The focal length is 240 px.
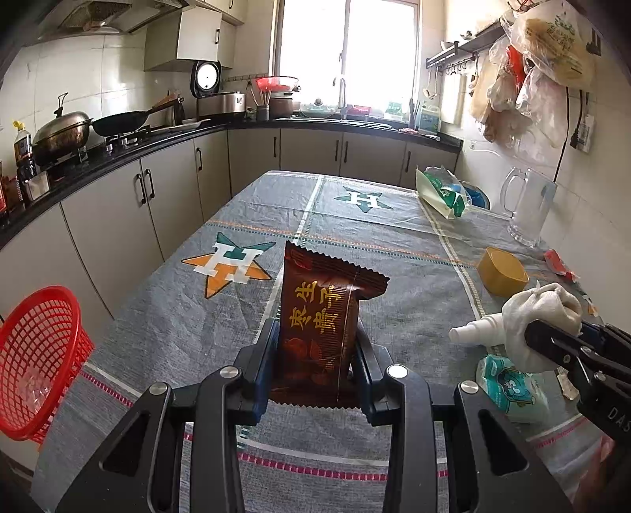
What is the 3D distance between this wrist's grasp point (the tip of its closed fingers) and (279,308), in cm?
7.3

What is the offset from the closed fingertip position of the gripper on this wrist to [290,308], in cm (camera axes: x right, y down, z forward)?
(-1.0, -1.5, -2.8)

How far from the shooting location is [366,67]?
1.385 metres

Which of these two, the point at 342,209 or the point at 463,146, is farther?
the point at 463,146

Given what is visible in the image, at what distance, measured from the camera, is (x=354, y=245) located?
0.294 m

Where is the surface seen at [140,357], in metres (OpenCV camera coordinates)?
(-0.130, 0.071, 0.137)

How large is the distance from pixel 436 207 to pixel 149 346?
18.97 inches

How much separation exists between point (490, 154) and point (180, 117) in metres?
1.851

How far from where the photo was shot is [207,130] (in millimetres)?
1096

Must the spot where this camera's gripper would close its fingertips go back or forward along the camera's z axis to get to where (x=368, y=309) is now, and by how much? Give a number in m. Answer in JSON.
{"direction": "forward", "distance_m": 0.077}

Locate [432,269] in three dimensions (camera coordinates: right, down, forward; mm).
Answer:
(142, 8, 266)

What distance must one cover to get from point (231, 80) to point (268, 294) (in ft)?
6.916

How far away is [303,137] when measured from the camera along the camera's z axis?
1.277 m

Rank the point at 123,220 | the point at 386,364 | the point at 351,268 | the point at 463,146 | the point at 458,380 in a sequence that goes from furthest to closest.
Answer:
1. the point at 463,146
2. the point at 123,220
3. the point at 458,380
4. the point at 351,268
5. the point at 386,364

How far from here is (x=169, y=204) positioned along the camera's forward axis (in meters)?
0.949

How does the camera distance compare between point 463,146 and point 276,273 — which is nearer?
point 276,273

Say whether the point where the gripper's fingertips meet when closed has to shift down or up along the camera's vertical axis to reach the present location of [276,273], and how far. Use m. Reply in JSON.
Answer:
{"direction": "up", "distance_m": 0.025}

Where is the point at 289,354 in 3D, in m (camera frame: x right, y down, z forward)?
(-0.010, 0.038, 0.096)

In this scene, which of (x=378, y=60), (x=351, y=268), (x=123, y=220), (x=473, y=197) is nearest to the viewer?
(x=351, y=268)

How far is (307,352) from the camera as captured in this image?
0.310ft

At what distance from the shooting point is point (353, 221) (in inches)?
13.70

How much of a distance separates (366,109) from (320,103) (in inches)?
13.76

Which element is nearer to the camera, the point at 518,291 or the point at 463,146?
the point at 518,291

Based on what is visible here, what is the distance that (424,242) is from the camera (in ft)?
1.039

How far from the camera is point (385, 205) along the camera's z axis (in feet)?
1.358

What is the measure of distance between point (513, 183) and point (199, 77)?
1.743m

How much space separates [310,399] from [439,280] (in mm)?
216
